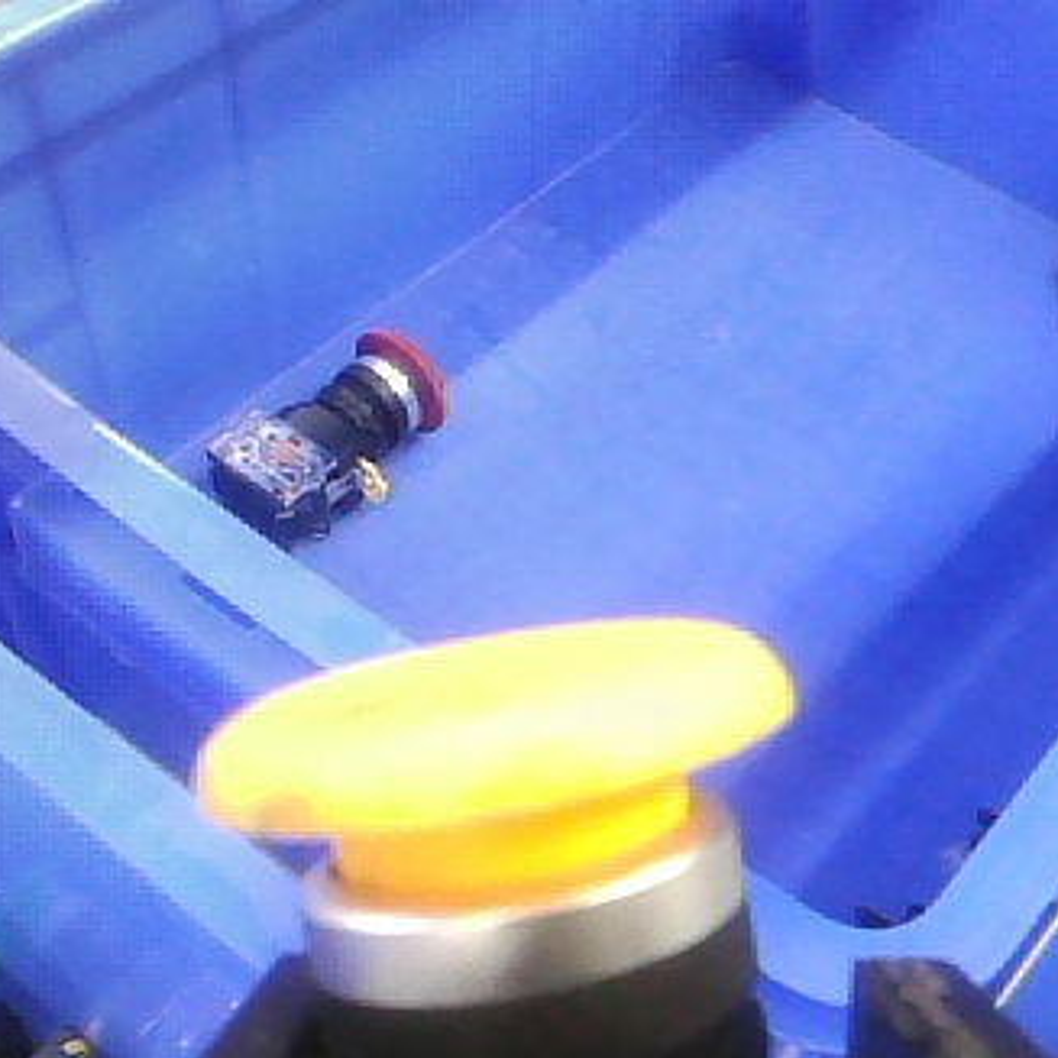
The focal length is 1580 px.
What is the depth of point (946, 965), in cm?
10.0
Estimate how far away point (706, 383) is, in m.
0.569
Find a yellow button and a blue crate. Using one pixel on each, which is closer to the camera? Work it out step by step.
Yellow button: pixel (483, 768), depth ≈ 7.9 cm
Blue crate: pixel (726, 257), depth ≈ 60.6 cm
Comparison: 7.9 < 60.6
Closer to the camera: yellow button
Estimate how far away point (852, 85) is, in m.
0.648
